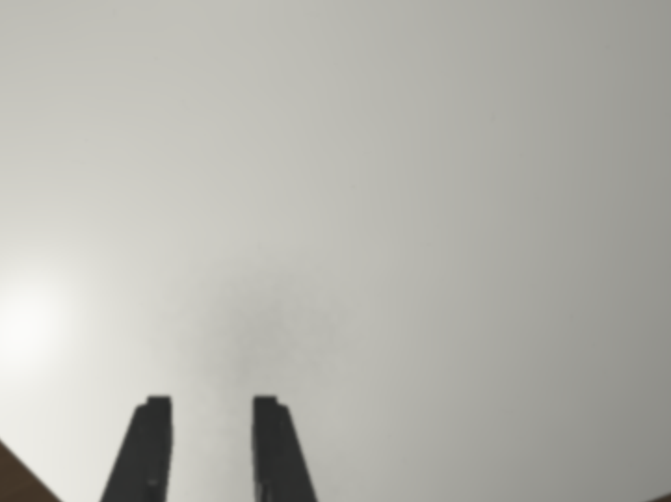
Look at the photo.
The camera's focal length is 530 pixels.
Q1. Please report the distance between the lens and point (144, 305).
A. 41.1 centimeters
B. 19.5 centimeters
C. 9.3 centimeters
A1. A. 41.1 centimeters

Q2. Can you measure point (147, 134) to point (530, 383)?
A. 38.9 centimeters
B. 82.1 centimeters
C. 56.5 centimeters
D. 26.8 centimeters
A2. A. 38.9 centimeters

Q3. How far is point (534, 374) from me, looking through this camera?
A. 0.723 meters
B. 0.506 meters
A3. B. 0.506 meters

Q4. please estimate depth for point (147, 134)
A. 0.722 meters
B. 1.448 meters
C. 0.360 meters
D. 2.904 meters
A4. C. 0.360 meters

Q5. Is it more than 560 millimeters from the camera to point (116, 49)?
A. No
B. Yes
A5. A. No

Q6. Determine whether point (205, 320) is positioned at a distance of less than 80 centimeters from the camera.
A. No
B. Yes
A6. B. Yes

